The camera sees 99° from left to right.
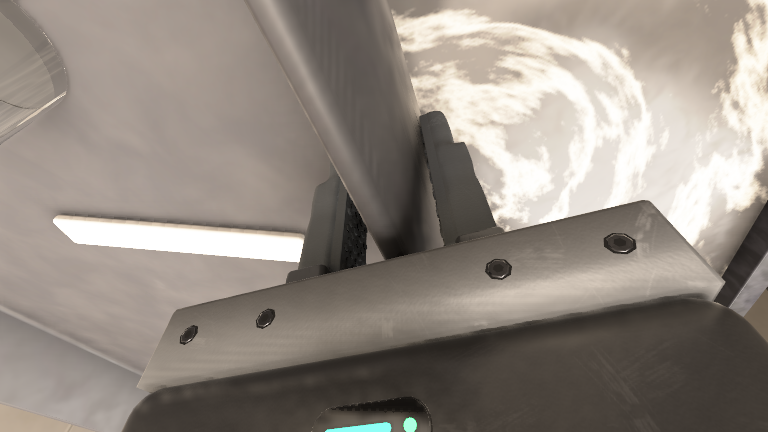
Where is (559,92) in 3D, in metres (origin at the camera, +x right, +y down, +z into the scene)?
(0.116, -0.082, 0.217)

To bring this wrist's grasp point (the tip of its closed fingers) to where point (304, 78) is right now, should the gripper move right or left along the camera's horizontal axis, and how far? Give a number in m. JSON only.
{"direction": "left", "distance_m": 0.017}

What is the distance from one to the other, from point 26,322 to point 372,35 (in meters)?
0.543

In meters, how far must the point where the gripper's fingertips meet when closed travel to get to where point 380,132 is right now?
0.067

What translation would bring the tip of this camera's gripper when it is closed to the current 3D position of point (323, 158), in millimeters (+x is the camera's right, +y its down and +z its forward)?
(-35, 3, 19)

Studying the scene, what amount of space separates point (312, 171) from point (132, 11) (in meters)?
0.095

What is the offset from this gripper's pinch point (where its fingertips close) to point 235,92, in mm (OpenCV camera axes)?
(-71, -23, -2)

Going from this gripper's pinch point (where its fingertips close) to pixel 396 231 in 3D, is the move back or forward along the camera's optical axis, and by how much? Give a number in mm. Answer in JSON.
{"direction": "back", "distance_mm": 66}

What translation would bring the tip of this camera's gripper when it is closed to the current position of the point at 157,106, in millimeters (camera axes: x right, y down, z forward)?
(-113, -20, 8)

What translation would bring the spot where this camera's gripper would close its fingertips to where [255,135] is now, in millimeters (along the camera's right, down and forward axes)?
(-68, -8, 14)

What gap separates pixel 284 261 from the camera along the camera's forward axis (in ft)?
0.793

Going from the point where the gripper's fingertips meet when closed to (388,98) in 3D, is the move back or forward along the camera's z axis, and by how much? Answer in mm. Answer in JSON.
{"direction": "back", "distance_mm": 53}

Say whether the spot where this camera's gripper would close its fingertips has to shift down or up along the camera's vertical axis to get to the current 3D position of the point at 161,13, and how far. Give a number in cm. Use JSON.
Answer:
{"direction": "up", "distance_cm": 4.7}

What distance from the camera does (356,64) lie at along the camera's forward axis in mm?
75

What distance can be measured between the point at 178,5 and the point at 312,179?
0.091m

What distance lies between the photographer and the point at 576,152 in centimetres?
24.9

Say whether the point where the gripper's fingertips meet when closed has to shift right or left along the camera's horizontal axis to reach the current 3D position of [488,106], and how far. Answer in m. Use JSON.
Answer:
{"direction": "right", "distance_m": 0.067}

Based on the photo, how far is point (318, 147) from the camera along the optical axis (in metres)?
0.165

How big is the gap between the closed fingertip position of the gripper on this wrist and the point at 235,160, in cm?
8.8

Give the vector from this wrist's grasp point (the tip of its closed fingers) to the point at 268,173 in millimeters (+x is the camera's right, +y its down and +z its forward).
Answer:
(-68, 9, 31)
